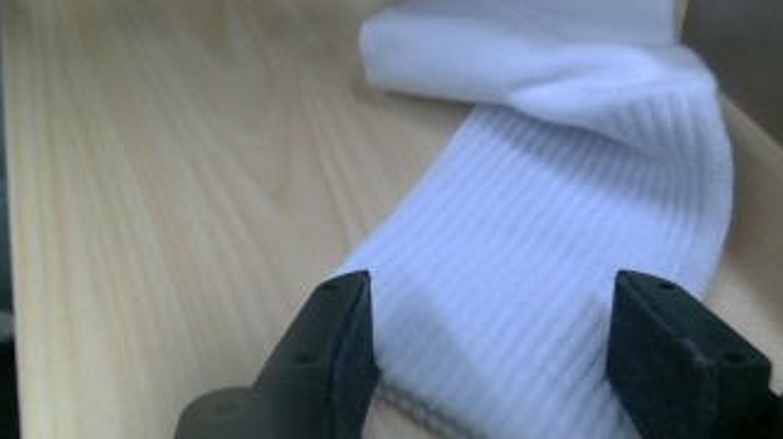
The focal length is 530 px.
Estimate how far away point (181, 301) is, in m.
0.129
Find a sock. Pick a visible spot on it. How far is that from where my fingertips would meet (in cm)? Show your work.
Where the fingertips would meet: at (487, 313), depth: about 11.2 cm
Sock: at (564, 293), depth: about 10.0 cm
Ahead = object depth - fingertip depth = 10.0 - 11.2 = -1.2 cm
Right of the fingertips: about 1.4 cm
Down from the fingertips: about -0.4 cm
Total distance = sqrt(ahead^2 + right^2 + down^2) = sqrt((-1.2)^2 + 1.4^2 + (-0.4)^2) = 1.9 cm
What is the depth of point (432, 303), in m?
0.105
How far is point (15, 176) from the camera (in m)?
0.155
